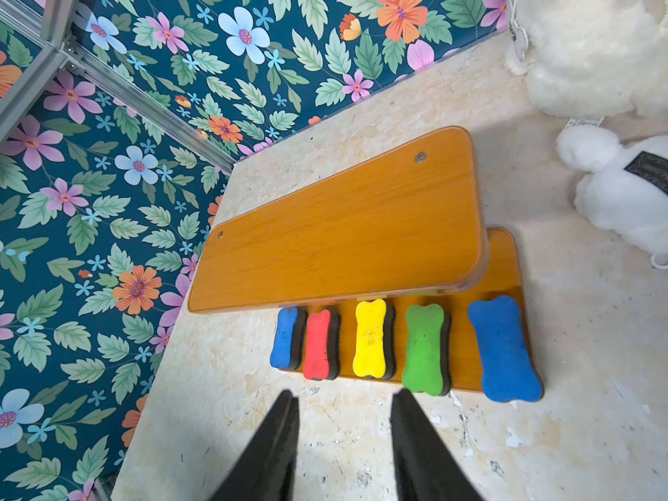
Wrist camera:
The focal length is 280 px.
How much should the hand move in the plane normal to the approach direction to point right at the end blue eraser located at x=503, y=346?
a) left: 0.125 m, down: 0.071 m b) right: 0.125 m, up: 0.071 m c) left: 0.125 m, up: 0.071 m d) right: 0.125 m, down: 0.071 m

d) right: 0.125 m, down: 0.071 m

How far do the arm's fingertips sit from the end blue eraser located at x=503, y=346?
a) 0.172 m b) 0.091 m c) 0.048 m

a) 0.172 m

